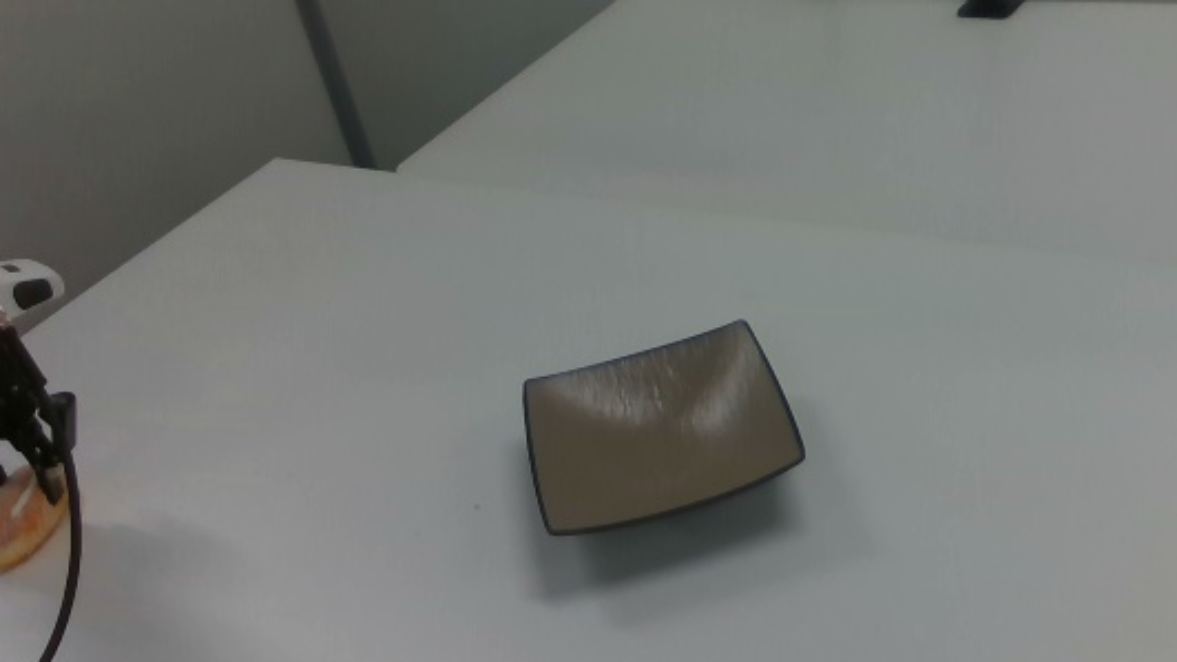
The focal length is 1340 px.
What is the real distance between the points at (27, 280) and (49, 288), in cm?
2.1
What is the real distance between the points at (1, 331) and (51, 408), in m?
0.079
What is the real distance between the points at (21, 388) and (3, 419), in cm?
3.1
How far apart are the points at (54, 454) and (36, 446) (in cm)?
1.7
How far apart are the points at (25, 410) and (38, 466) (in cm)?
5.7
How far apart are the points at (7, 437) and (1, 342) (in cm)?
9.2
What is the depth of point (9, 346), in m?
1.150
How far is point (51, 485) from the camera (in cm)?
121.0
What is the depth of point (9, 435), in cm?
117.3
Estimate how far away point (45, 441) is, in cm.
120.6
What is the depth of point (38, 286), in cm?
115.1
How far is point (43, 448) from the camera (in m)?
1.209
